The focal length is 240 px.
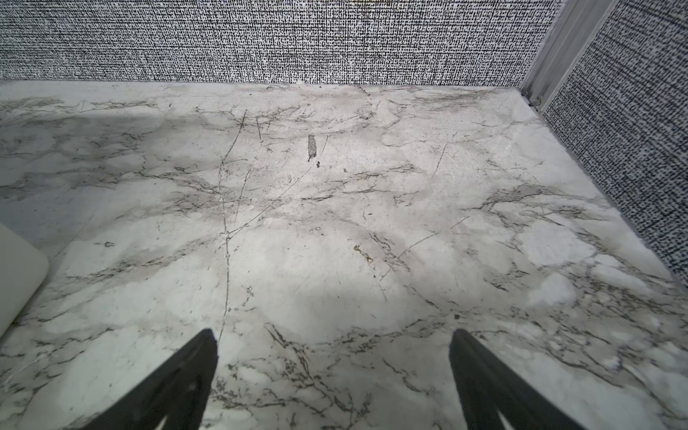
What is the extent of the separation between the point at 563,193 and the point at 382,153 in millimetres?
177

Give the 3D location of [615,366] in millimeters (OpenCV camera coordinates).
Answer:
(171, 91, 147)

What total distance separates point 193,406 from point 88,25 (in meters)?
0.57

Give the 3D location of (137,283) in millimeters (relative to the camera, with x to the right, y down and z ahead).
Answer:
(-149, 55, 183)

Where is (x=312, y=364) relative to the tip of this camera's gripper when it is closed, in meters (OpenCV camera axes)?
(-0.012, 0.042, 0.055)

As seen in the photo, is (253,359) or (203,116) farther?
(203,116)

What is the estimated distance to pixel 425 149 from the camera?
0.904ft

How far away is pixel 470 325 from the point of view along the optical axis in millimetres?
161

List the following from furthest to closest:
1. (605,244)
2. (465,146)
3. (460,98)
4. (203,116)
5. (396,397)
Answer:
1. (460,98)
2. (203,116)
3. (465,146)
4. (605,244)
5. (396,397)

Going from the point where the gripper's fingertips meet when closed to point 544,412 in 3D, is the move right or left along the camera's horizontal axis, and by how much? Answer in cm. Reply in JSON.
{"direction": "right", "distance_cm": 5.1}

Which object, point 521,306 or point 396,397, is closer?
point 396,397

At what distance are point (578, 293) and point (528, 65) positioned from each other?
1.193 ft

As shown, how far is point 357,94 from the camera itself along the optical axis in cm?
35.4

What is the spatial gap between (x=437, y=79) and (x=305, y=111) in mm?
238

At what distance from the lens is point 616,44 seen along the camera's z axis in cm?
29.1

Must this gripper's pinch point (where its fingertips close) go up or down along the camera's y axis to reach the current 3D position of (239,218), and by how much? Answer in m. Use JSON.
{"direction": "up", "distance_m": 0.040}

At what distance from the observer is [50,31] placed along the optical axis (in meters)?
0.40

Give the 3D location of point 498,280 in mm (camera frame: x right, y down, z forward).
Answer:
(124, 52, 180)

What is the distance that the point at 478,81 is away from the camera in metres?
0.40

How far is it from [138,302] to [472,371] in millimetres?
210

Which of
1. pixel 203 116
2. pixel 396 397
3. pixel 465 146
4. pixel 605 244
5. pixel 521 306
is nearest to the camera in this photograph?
pixel 396 397

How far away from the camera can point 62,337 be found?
0.527 ft

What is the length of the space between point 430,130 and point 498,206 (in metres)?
0.12

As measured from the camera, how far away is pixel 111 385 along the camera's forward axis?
0.14 m

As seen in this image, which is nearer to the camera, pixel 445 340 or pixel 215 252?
pixel 445 340

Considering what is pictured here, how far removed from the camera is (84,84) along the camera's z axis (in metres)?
0.39

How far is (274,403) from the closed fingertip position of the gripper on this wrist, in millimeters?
78
